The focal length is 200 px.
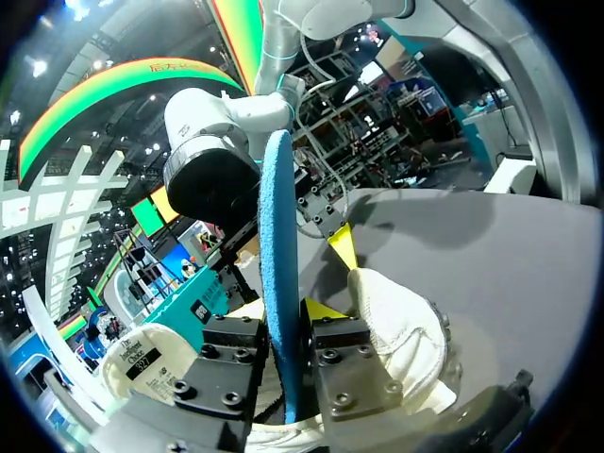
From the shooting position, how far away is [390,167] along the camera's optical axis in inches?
91.54

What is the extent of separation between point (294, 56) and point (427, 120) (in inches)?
161.39

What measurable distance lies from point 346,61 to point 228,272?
2885mm

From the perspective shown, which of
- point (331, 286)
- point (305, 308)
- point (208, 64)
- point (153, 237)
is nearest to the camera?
point (305, 308)

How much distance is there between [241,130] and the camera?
8.63 inches

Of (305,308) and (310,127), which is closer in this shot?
(305,308)

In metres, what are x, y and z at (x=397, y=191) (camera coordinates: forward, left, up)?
(0.496, -0.284, 0.096)

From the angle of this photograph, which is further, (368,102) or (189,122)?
(368,102)

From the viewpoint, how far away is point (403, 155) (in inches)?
91.07

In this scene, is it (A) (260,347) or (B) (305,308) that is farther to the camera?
(B) (305,308)

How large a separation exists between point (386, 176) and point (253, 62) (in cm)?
438.3

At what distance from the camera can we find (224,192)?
6.40 inches

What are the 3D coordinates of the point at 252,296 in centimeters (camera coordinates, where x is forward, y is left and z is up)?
(17.7, 4.0, -6.7)

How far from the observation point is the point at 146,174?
5.29 meters

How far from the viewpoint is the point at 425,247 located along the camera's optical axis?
24.1 centimetres

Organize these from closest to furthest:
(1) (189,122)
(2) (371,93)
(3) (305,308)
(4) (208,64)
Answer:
(3) (305,308), (1) (189,122), (2) (371,93), (4) (208,64)

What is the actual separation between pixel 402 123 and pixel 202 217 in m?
2.80

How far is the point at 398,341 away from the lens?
0.07m

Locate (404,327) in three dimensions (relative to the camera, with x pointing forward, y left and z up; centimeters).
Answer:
(7.6, -5.2, -4.9)

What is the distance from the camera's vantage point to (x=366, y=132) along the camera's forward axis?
2264mm

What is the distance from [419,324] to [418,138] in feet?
15.37

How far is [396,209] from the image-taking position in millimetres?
408

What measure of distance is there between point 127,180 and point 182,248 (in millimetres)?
3135
